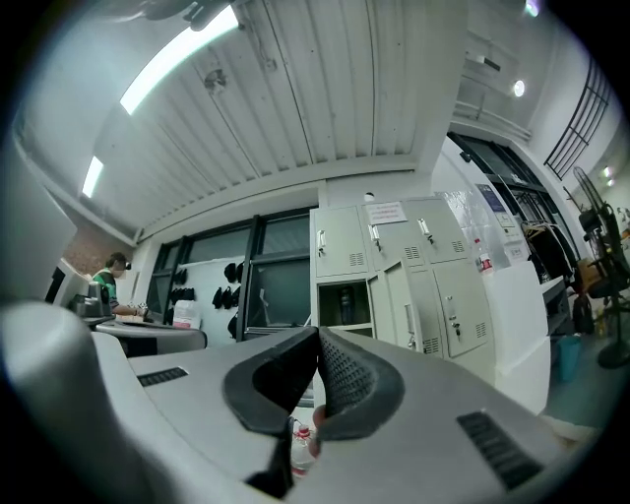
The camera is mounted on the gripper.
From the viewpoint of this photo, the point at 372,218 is 0.86 meters away.
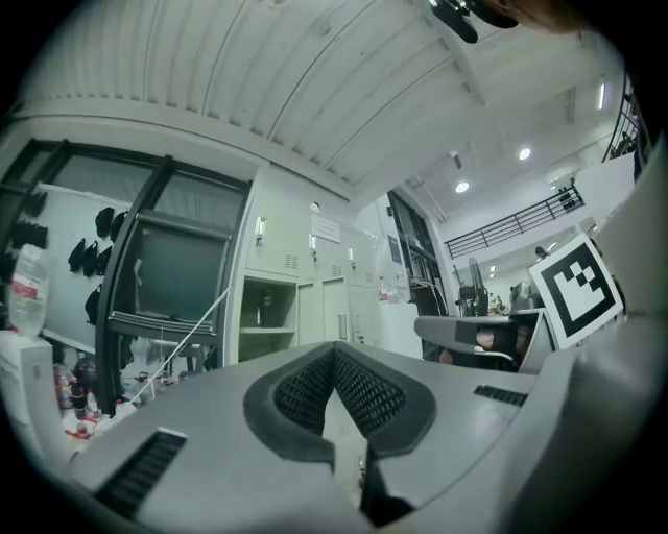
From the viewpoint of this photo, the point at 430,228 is 5.58 meters away.
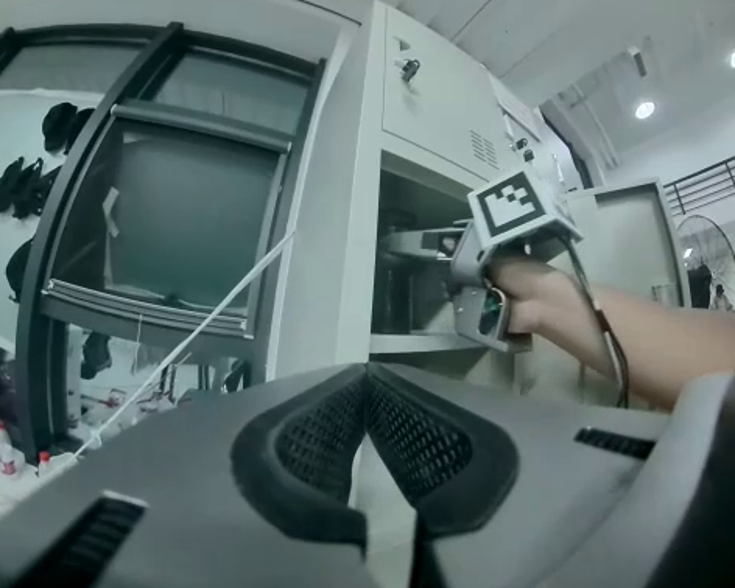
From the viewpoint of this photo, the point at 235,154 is 0.86 meters away.
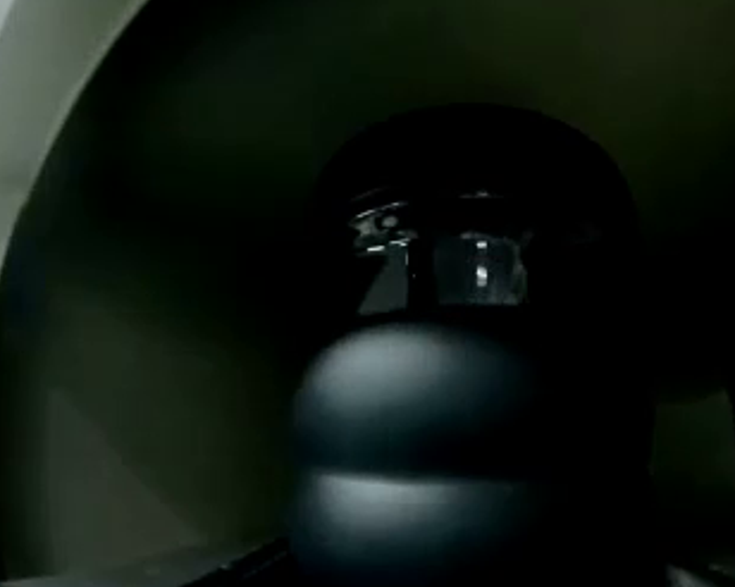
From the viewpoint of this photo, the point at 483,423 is 0.07 meters away.
